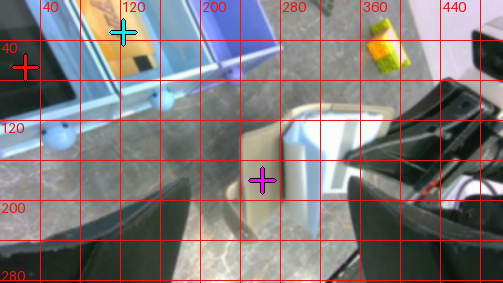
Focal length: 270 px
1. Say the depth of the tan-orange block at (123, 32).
Around 9.4 inches.
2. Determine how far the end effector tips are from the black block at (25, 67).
Around 7.8 inches.
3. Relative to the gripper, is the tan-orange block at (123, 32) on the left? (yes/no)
Yes.
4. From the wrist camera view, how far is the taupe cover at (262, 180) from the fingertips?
Around 2.4 inches.
